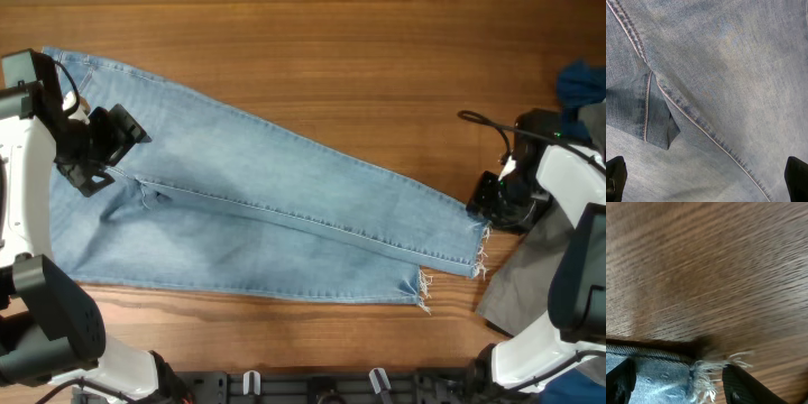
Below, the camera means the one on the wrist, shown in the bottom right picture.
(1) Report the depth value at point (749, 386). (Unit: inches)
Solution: The z-distance from the camera to point (749, 386) is 2.6 in.
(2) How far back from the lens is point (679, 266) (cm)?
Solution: In this image, the depth of point (679, 266) is roughly 7.2 cm.
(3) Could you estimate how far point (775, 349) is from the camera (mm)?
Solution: Point (775, 349) lies at roughly 99 mm from the camera.
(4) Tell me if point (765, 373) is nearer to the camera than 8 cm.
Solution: no
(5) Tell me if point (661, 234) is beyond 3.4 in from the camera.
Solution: no
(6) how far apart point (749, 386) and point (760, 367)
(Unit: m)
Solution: The estimated distance from point (760, 367) to point (749, 386) is 0.041 m.
